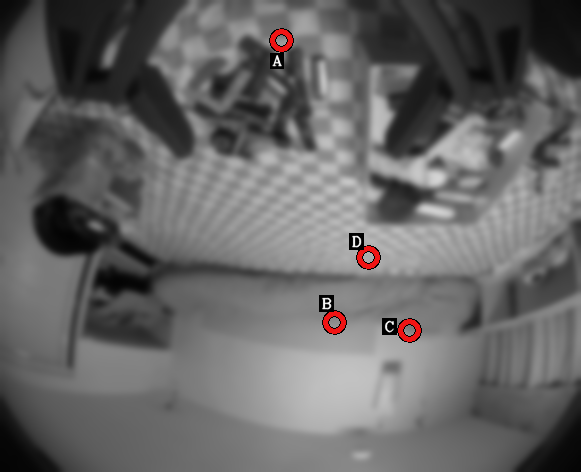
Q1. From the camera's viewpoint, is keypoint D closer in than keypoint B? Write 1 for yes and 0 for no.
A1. 1

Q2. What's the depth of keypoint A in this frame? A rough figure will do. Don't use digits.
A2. Twenty-two centimetres.

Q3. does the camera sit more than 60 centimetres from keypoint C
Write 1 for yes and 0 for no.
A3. 1

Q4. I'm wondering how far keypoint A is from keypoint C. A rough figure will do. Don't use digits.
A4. One hundred thirty-nine centimetres.

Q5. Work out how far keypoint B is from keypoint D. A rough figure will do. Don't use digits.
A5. Sixty-four centimetres.

